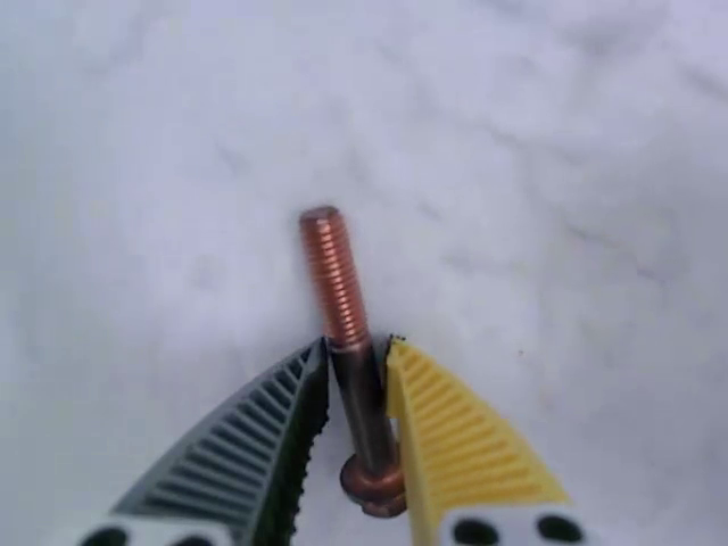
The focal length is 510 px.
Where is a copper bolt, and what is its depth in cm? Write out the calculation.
Location: (372, 480)
Opposite edges: (312, 210), (380, 516)
Size in the image = sqrt((380 - 312)^2 + (516 - 210)^2) = 313 px
Real size: about 7.4 cm
Distance = focal length * real size / size in the image = 510 * 7.4 / 313 = 12.1 cm
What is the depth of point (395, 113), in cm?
10.8
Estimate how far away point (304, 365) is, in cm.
11.3
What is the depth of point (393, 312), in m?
0.124
